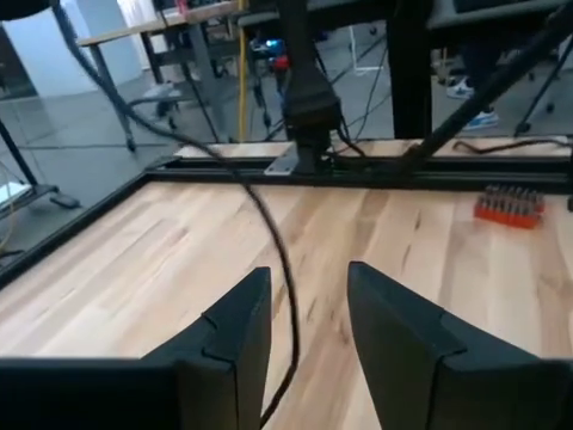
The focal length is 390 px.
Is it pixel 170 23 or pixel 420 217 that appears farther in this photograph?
pixel 170 23

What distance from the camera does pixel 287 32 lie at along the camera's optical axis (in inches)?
20.85

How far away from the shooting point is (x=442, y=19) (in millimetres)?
813

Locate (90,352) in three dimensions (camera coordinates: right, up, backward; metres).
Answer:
(-0.212, -0.149, -0.405)

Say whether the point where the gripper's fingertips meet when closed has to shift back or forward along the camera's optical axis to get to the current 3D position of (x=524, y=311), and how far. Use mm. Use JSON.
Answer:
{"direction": "forward", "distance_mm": 243}

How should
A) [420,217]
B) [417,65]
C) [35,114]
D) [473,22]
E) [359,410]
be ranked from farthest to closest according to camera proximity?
[35,114] → [417,65] → [473,22] → [420,217] → [359,410]

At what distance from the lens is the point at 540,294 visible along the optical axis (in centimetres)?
36.5

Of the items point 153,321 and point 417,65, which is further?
point 417,65

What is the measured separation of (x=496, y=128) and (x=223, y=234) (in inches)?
91.56

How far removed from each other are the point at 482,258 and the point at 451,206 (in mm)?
112

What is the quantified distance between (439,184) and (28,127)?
5.645 meters

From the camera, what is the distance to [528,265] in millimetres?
399

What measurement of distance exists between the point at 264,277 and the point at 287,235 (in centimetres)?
43.0

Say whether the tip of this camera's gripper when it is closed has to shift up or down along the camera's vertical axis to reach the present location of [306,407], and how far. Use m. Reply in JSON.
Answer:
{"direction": "down", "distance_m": 0.136}

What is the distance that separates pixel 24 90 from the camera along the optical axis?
5.261m

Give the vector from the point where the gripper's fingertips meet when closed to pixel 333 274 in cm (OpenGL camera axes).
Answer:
(4.7, -4.8, -33.5)

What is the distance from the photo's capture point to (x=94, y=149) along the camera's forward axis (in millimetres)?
3638

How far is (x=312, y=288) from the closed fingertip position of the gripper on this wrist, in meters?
0.326

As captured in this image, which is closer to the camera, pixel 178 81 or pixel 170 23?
pixel 170 23

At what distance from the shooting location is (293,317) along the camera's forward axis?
1.245 feet

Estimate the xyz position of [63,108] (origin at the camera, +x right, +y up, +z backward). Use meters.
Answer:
(-3.021, 1.448, -5.115)

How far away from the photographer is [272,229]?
512 mm

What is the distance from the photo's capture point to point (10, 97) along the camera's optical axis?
5206 millimetres

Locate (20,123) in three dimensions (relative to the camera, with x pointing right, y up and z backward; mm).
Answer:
(-3389, 1164, -4779)

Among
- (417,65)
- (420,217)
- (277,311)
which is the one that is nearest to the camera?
(277,311)

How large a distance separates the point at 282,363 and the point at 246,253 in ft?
0.602

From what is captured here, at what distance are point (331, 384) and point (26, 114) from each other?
6064mm
